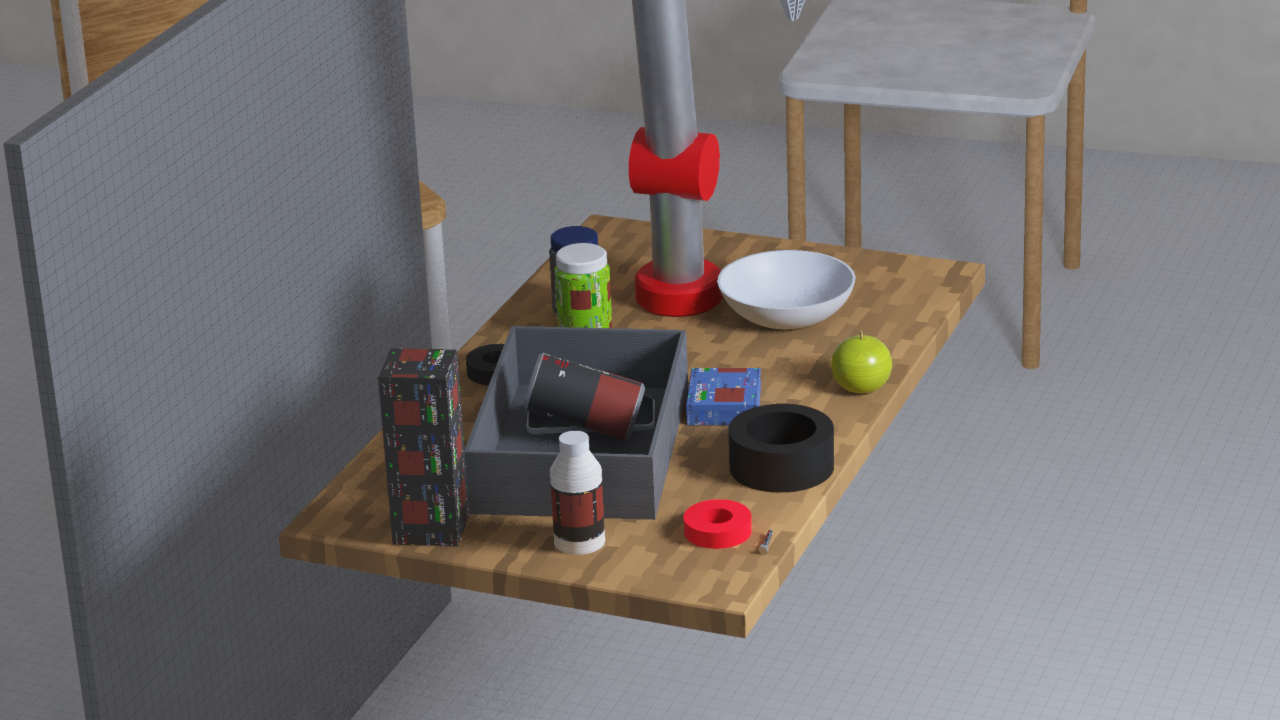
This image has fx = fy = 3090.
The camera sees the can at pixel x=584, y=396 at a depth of three hundred thirty-six centimetres.
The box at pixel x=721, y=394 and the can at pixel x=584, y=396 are seventeen centimetres apart.
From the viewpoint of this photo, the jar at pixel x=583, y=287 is three hundred fifty-eight centimetres away.
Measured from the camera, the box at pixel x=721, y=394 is three hundred forty-five centimetres away.
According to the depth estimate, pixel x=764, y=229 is five hundred forty-three centimetres from the camera.
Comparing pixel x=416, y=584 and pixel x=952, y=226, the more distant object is pixel x=952, y=226.
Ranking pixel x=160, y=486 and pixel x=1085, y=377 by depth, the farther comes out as pixel x=1085, y=377.
